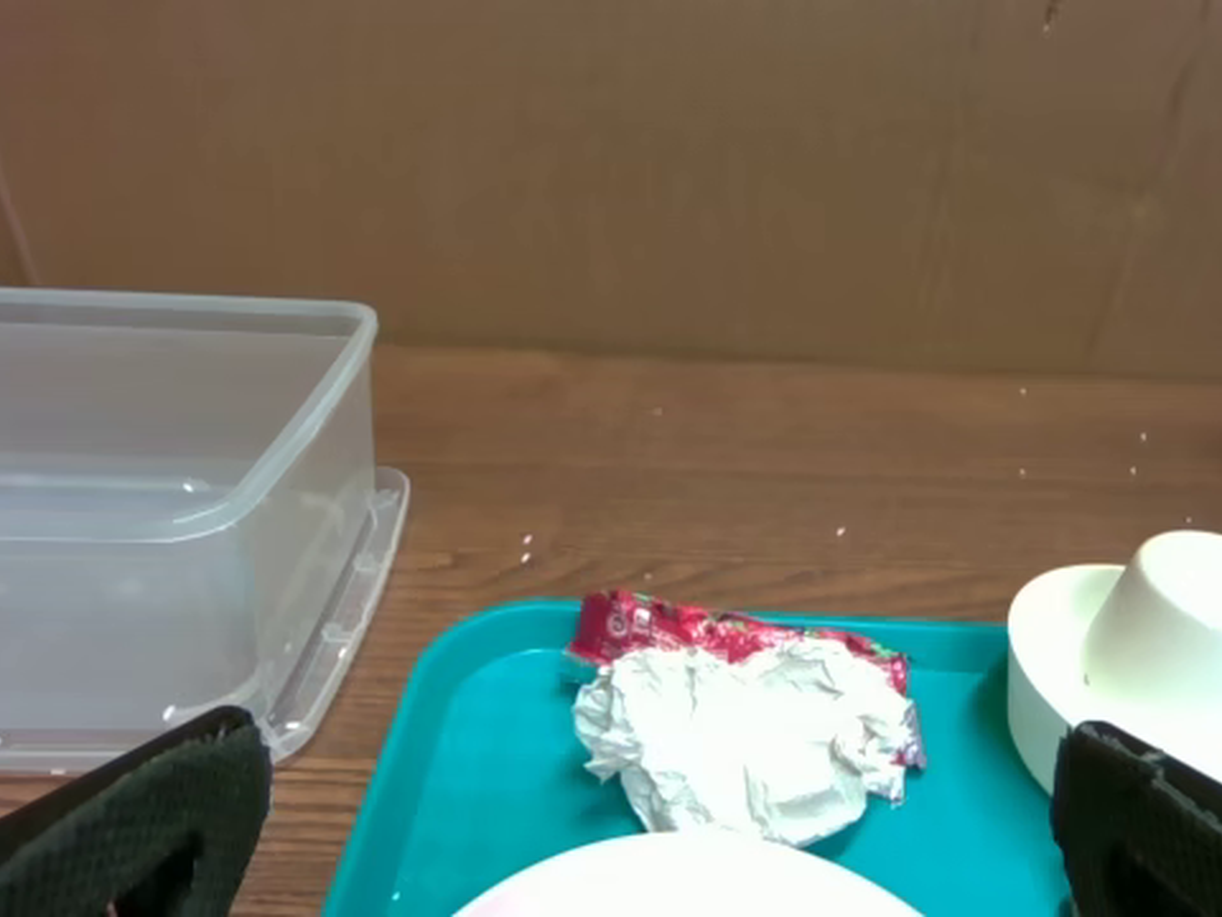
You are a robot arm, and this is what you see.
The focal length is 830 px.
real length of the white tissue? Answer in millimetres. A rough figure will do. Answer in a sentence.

It comes to about 103 millimetres.

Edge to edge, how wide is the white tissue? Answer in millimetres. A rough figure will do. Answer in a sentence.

I'd put it at 52 millimetres.

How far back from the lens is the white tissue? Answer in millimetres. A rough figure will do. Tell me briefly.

Around 253 millimetres.

